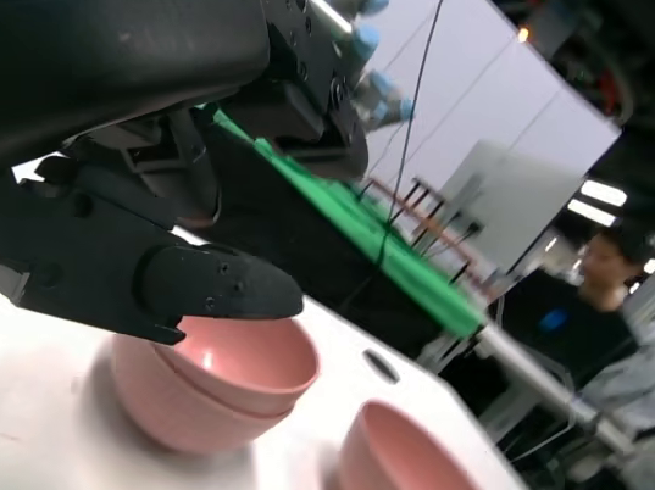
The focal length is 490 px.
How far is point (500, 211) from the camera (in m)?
1.722
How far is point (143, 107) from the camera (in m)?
0.074
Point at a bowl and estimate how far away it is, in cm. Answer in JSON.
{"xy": [181, 417], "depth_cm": 23.9}
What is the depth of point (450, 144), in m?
2.623
